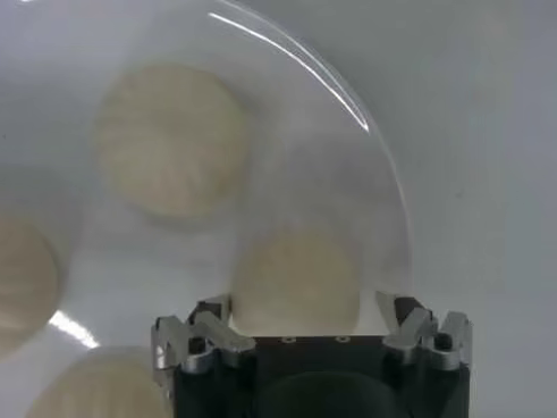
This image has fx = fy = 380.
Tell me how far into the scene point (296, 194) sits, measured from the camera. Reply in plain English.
About 23.6 cm.
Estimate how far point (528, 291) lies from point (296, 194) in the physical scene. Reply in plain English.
Approximately 20.1 cm.
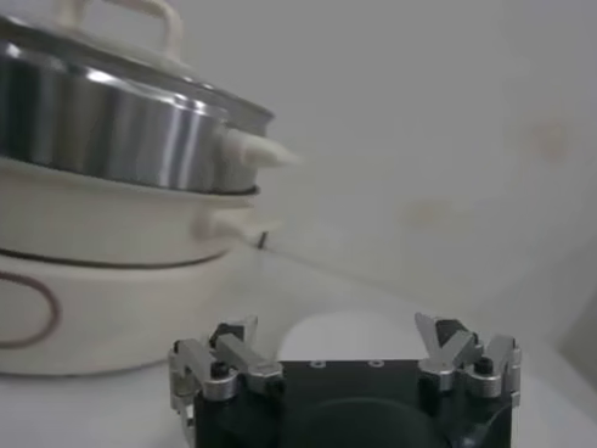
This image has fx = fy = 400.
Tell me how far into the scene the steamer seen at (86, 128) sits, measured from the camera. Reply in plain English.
About 24.2 cm.
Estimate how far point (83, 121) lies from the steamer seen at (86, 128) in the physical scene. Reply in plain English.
Approximately 0.4 cm.
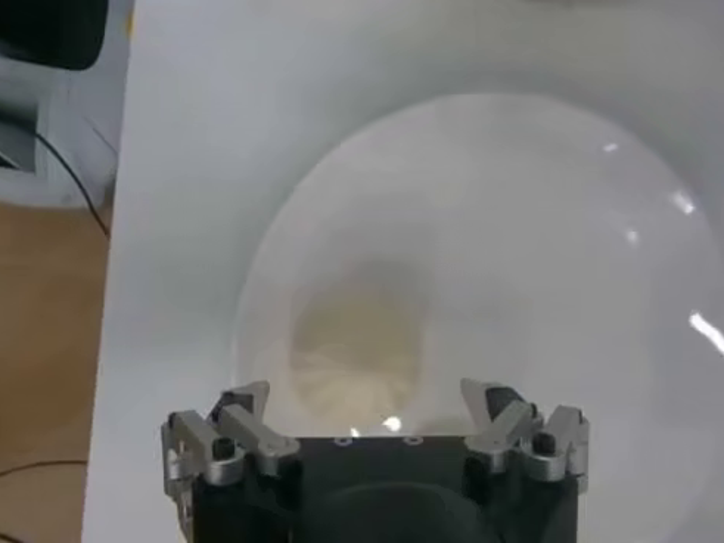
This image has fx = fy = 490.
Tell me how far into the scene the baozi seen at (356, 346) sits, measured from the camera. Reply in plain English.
About 28.9 cm.
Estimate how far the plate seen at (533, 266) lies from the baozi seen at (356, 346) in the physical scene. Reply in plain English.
Approximately 12.2 cm.
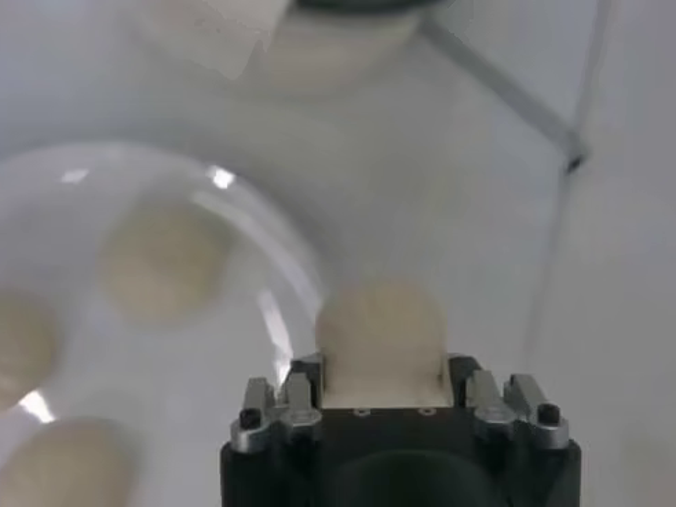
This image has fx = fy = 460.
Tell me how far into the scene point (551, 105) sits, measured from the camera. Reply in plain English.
About 44.6 cm.
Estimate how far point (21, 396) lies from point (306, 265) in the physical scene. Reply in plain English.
Approximately 20.3 cm.
